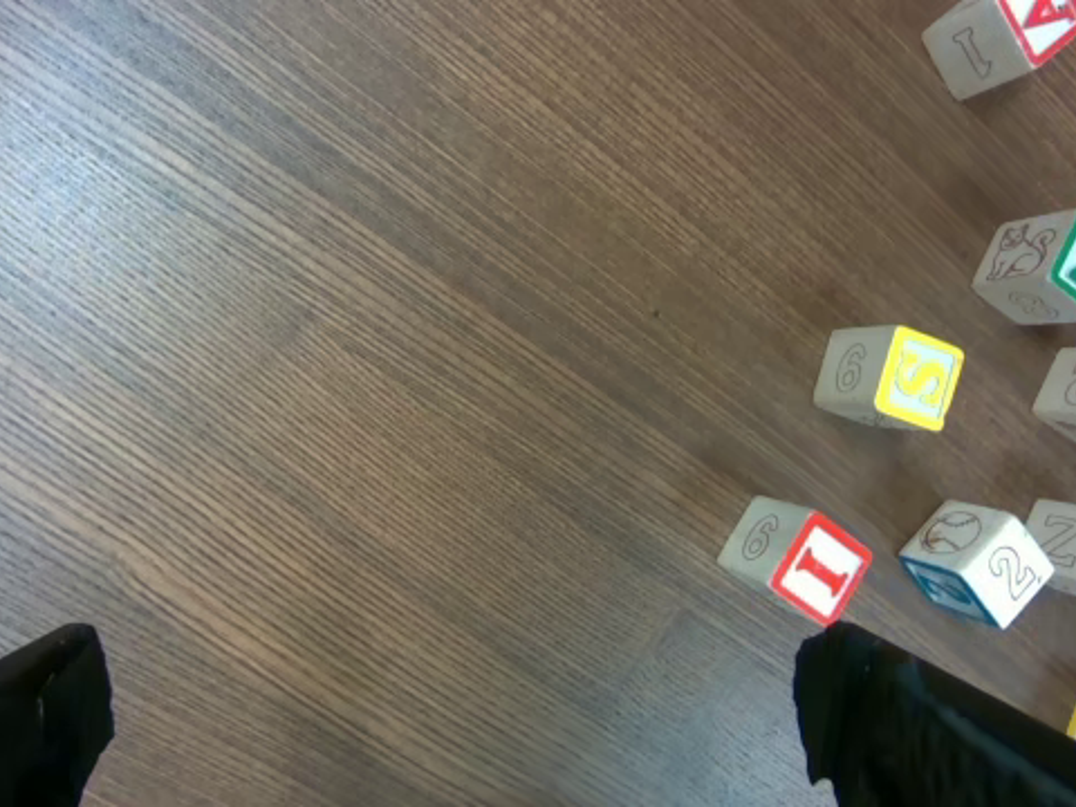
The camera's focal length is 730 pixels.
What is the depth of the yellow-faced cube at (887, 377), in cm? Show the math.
Physical span ≈ 3.3 cm
Edges: (874, 424), (903, 327)
Span in pixels = √((903 − 874)² + (424 − 327)²) = 101 px
Distance from the camera = focal length × physical span / span in pixels = 730 × 3.3 / 101 = 23.9 cm
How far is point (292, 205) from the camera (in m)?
0.226
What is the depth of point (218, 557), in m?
0.225
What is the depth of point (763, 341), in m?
0.263
